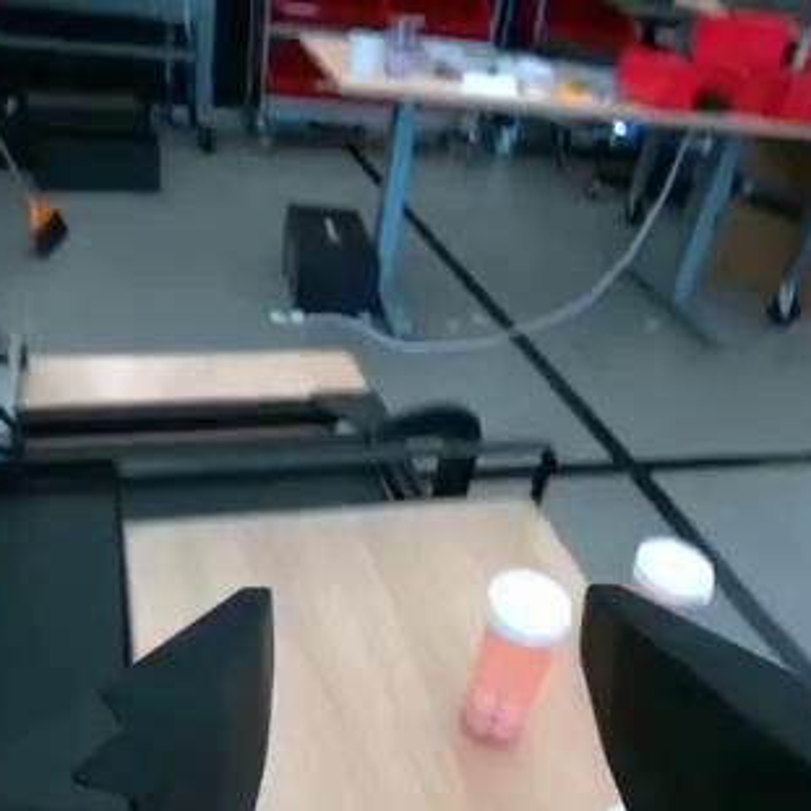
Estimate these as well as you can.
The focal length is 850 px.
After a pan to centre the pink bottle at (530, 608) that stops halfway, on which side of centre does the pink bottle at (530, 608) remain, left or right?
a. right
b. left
a.
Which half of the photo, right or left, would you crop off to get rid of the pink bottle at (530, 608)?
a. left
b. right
b.
